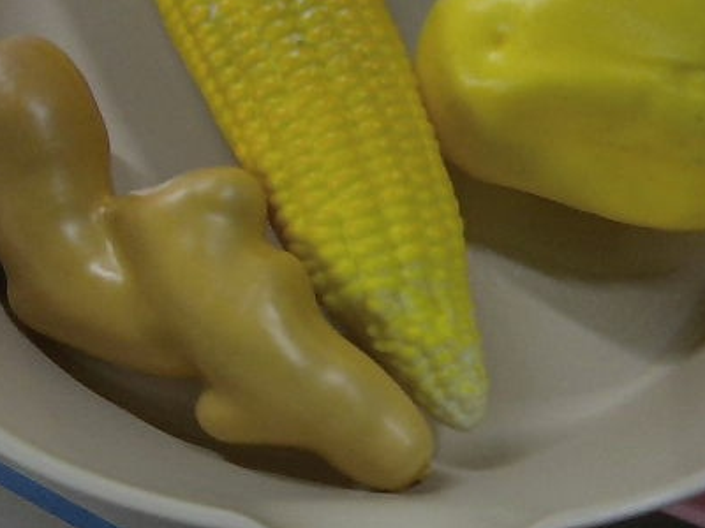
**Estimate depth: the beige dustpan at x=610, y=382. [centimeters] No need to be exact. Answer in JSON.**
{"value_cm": 19}

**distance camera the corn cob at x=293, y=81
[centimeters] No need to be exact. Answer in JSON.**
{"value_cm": 17}

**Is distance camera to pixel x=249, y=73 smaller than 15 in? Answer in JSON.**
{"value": true}

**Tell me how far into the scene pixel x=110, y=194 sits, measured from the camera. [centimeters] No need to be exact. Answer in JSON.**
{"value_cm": 17}

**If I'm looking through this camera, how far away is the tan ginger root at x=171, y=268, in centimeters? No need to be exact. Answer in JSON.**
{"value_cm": 15}

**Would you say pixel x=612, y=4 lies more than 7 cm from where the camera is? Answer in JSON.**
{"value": true}

